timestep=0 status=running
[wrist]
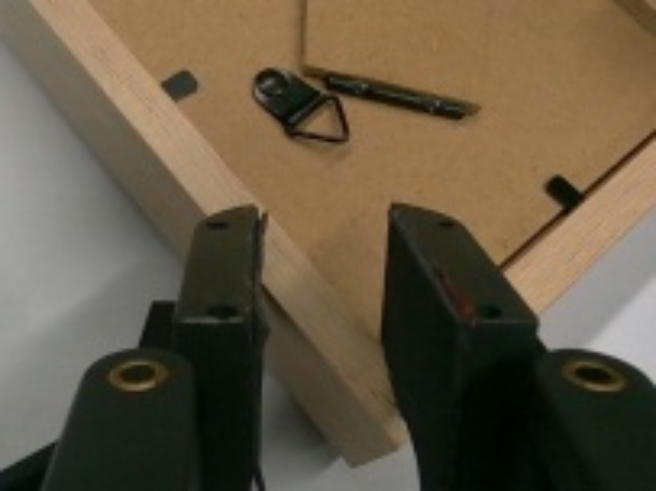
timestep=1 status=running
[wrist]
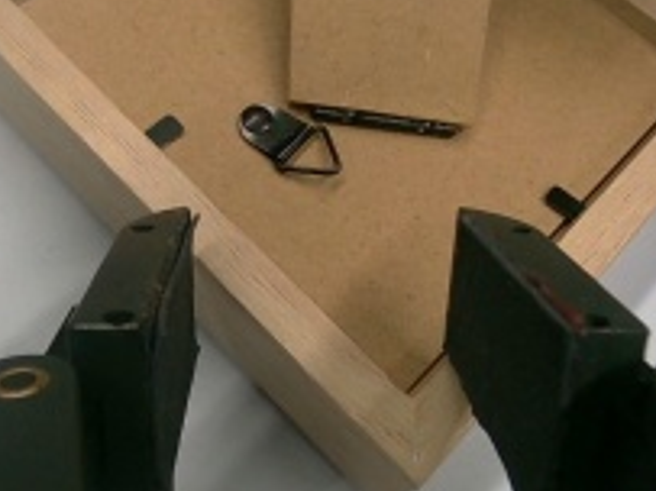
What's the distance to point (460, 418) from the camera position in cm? The z-distance from the camera to point (460, 418) is 10.7cm.
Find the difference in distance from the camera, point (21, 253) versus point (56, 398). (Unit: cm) Taking point (56, 398) as the reference, point (21, 253) is farther away by 7.6cm.
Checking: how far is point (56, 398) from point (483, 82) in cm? The actual distance between point (56, 398) and point (483, 82) is close to 11.1cm.
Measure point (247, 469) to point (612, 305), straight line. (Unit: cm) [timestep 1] In the real scene, point (247, 469) and point (612, 305) are separated by 7.7cm, point to point.
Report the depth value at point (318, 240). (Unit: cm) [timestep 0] The camera is separated from point (318, 240) by 10.9cm.
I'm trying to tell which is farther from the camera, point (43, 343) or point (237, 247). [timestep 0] Of point (43, 343) and point (237, 247), the more remote from the camera is point (43, 343).
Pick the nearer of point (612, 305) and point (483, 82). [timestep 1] Looking at point (612, 305) and point (483, 82), what sits nearer the lens is point (612, 305).
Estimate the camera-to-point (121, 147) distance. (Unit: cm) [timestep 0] Measured from the camera, point (121, 147) is 11.0cm away.
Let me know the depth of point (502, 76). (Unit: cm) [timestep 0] The depth of point (502, 76) is 14.0cm.
